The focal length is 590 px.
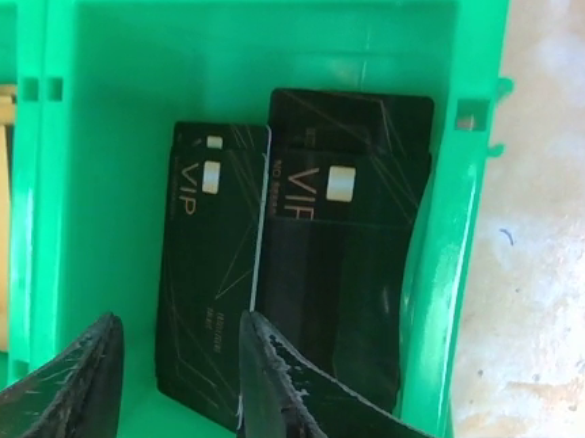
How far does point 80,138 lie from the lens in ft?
0.551

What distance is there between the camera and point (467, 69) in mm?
138

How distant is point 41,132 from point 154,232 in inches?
2.70

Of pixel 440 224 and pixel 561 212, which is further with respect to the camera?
pixel 561 212

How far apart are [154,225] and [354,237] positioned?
0.248ft

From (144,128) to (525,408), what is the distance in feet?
0.544

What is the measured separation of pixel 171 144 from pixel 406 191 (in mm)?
88

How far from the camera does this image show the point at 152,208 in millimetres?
218

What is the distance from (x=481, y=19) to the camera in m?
0.136

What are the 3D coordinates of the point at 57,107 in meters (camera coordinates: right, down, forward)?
(-0.068, -0.032, 0.162)

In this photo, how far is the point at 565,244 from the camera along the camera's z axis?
0.690ft

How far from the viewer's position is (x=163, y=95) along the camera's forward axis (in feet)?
0.679

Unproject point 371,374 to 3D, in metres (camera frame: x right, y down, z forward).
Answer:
(0.027, 0.054, 0.209)

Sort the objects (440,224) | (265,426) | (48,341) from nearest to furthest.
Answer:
(265,426) → (440,224) → (48,341)

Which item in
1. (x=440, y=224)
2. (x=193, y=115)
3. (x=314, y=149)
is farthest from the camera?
(x=193, y=115)

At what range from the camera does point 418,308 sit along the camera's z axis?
14.6cm

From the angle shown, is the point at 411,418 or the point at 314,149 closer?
the point at 411,418

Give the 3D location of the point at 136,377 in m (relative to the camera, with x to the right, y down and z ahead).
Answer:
(-0.061, 0.062, 0.222)

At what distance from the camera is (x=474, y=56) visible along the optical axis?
0.137 meters

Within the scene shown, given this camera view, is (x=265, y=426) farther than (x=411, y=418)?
No

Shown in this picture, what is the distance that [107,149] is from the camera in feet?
0.600

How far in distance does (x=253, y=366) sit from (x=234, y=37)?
105 millimetres

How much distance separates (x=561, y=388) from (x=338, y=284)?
8.4 cm
